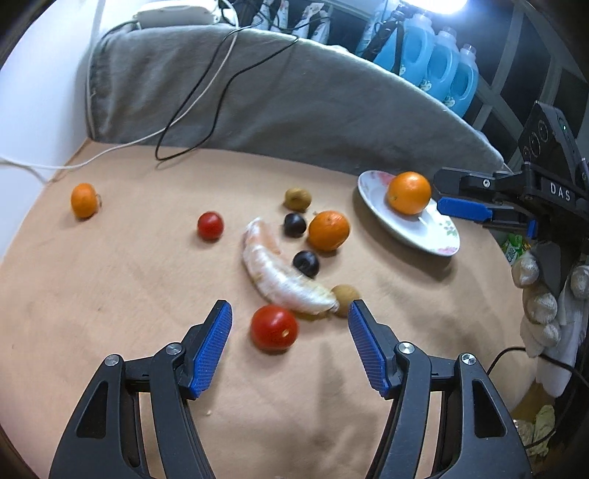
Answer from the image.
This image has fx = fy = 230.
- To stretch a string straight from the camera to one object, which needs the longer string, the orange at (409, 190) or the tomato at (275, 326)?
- the orange
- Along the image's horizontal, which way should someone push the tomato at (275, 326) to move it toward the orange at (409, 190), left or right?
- right
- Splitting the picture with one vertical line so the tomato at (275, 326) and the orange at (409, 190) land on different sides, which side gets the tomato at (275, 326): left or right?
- left
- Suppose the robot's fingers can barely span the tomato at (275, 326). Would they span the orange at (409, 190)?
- no
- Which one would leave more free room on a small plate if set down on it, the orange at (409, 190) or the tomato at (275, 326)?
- the tomato
